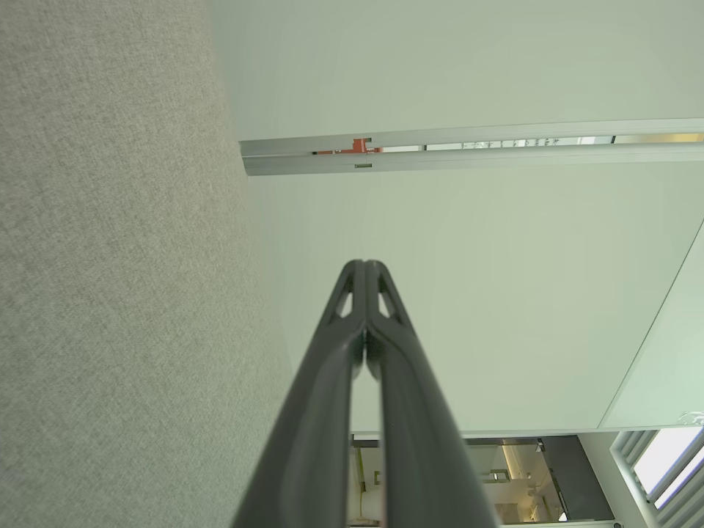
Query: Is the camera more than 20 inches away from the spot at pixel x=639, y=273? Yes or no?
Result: yes
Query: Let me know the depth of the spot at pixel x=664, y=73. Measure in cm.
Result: 60.3 centimetres
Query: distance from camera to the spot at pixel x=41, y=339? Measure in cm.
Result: 15.2 centimetres
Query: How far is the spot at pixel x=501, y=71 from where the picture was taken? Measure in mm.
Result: 615 millimetres
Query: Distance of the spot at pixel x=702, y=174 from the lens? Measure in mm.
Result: 717 millimetres
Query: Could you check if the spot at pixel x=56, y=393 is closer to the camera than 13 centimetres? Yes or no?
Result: no
